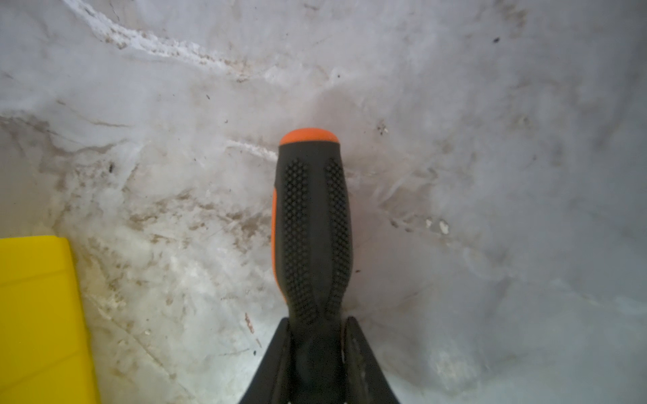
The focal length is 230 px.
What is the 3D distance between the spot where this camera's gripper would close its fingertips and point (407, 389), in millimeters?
46

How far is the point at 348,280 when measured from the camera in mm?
80

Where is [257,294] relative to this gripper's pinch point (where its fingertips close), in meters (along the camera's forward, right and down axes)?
(0.016, -0.029, -0.007)

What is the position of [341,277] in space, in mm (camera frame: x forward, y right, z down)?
(78, 8, 25)

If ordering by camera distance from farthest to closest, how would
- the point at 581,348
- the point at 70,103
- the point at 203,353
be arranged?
1. the point at 70,103
2. the point at 203,353
3. the point at 581,348

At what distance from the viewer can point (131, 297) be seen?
0.126 m

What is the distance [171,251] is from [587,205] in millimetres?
183

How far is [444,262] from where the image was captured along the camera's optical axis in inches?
3.66

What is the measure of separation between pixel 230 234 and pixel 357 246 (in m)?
0.063

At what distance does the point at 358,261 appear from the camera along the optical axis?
10.1 cm

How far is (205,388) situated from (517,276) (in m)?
0.151

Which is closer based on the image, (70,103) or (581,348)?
(581,348)

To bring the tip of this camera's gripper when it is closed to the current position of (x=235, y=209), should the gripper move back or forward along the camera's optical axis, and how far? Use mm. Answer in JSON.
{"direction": "forward", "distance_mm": 19}

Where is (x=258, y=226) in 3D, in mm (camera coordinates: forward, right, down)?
(111, -29, 12)

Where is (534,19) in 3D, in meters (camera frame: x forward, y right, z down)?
(0.088, 0.084, -0.066)

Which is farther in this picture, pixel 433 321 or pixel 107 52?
pixel 107 52

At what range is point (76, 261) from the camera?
135 millimetres

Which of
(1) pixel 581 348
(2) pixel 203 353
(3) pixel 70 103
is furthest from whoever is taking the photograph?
(3) pixel 70 103

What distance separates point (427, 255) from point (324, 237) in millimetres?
48

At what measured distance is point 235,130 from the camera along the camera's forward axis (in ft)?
0.375

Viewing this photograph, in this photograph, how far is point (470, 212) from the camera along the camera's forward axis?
0.091m

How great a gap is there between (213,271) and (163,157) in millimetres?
64

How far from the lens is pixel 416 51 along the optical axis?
0.318 ft

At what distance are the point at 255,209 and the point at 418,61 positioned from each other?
0.096 meters

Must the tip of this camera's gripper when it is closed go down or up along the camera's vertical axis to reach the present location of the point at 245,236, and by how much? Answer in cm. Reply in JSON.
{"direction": "up", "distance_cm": 3.4}

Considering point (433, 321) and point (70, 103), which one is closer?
point (433, 321)

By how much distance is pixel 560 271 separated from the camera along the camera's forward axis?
0.278 feet
